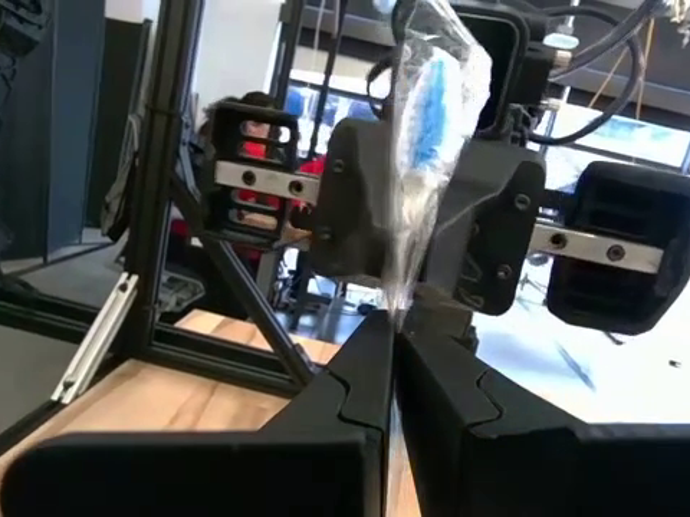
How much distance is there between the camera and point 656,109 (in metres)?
4.02

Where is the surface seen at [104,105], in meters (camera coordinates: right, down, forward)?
(-1.689, -1.074, 3.293)

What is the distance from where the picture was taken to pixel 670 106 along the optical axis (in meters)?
3.97

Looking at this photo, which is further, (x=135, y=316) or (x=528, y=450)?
(x=135, y=316)

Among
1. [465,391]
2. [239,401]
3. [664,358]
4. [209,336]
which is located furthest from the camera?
[664,358]

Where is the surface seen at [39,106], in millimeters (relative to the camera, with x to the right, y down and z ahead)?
(-1794, -890, 2758)

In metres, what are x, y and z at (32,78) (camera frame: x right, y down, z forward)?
(-1.790, -1.032, 2.685)

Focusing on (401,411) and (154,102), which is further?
(154,102)

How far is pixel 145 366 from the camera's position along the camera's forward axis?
1.856 feet

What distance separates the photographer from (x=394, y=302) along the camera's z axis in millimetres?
101

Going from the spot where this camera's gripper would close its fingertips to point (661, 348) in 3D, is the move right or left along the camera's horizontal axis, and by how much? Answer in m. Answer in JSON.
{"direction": "right", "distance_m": 2.450}

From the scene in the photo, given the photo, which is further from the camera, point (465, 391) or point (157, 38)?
point (157, 38)

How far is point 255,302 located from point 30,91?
9.560ft

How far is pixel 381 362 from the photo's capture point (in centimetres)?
7.8

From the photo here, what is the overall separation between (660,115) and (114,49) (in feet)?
14.59

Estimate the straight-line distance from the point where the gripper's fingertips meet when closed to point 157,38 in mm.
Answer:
498

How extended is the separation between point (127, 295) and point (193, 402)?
0.15 m

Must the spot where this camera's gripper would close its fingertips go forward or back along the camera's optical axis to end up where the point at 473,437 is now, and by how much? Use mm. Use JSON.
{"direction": "back", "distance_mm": 54}

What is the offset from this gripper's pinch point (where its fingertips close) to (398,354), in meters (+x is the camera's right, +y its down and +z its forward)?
(-0.003, 0.001, -0.020)

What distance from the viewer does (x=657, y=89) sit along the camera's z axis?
396.2 centimetres

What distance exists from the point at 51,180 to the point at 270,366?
3003 mm

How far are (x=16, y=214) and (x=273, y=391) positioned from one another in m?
2.97

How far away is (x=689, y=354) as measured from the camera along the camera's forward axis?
11.759 feet

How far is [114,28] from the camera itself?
10.396 ft

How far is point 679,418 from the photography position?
2.71 meters

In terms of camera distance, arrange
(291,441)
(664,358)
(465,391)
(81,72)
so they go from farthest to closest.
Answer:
(664,358)
(81,72)
(465,391)
(291,441)

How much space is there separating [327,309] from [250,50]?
74.06 inches
